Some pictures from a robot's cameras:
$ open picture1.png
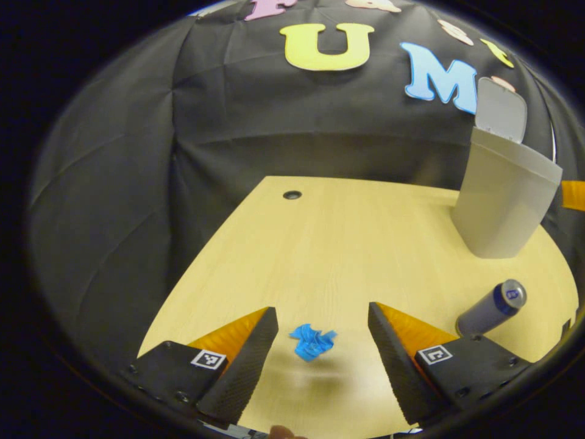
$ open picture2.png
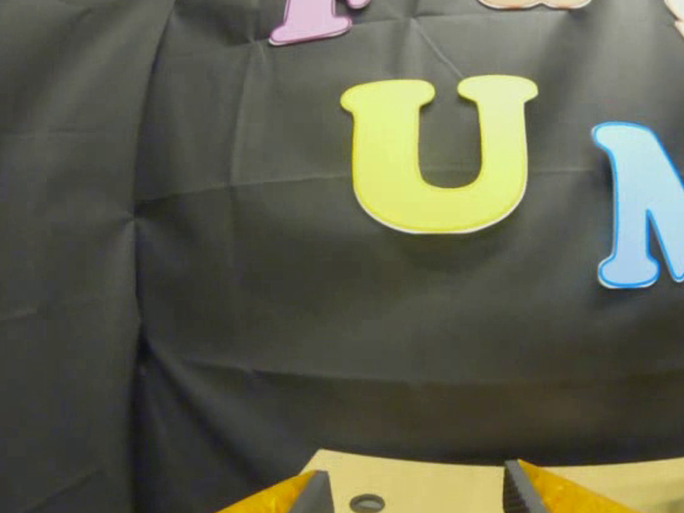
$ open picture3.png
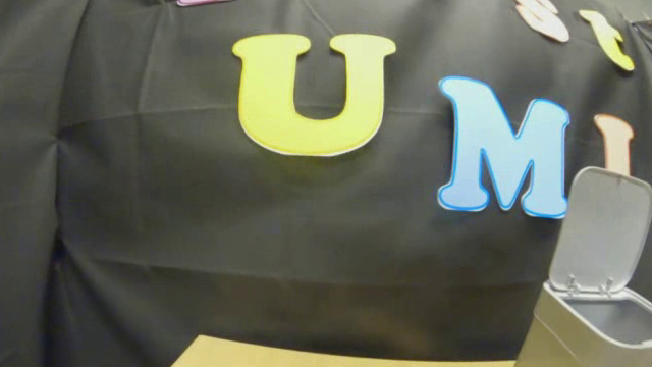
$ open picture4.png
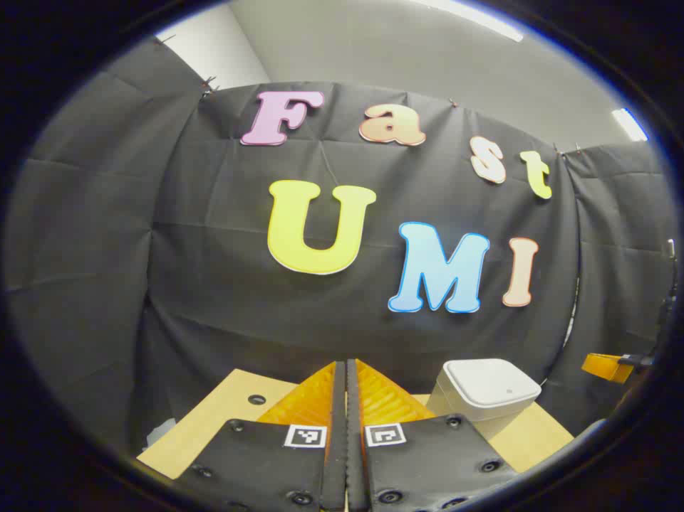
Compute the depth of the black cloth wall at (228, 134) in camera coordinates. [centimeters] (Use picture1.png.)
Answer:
63.9
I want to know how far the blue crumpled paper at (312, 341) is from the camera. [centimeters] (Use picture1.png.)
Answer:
20.4
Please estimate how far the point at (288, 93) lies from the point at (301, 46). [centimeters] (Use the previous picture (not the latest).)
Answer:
12.8
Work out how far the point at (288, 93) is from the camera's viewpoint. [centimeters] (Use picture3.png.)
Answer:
63.1
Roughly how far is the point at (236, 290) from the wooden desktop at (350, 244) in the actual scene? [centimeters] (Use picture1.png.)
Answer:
23.4
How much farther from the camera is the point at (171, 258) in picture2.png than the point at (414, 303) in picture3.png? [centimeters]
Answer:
9.2
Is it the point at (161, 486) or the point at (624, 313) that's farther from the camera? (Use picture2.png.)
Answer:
point at (161, 486)
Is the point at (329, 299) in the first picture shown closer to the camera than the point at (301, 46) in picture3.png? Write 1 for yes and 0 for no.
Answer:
1
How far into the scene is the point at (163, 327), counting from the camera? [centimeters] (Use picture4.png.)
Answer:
66.5
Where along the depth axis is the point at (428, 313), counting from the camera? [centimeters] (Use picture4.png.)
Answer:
66.7
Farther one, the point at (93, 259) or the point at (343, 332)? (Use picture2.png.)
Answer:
point at (93, 259)
